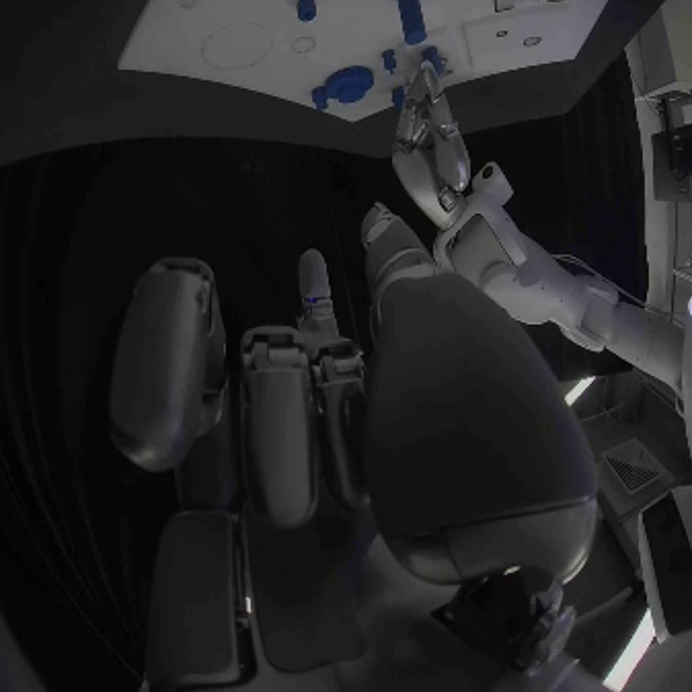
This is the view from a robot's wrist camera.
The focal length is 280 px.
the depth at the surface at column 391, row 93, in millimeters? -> 340 millimeters
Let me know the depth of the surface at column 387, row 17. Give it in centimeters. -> 16.0 centimeters
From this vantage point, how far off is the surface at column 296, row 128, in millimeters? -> 413 millimeters
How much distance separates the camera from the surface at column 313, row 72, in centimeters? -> 24.8 centimeters
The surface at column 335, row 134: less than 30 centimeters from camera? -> no
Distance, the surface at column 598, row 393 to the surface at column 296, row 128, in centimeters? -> 307.4 centimeters
